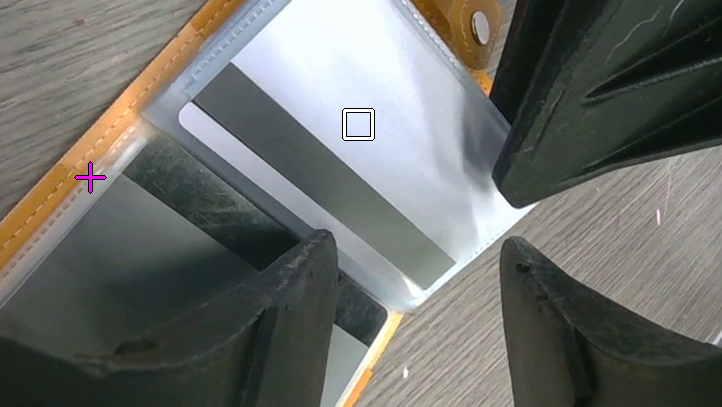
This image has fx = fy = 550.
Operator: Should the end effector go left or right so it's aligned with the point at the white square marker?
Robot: left
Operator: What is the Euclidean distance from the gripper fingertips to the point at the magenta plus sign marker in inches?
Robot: approx. 3.1 in
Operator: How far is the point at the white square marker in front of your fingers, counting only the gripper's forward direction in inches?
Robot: approx. 0.7 in
